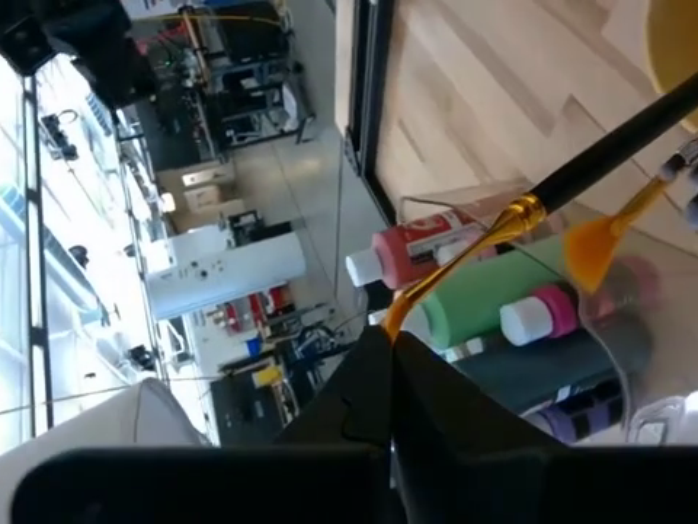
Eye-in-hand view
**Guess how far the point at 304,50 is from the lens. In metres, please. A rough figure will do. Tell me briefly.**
Approximately 4.1 m.

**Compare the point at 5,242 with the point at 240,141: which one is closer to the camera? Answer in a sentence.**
The nearer one is the point at 5,242.

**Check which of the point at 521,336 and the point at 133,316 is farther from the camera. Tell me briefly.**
The point at 133,316.

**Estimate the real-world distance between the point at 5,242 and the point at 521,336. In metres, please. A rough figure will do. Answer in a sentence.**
I'd say 4.5 m.

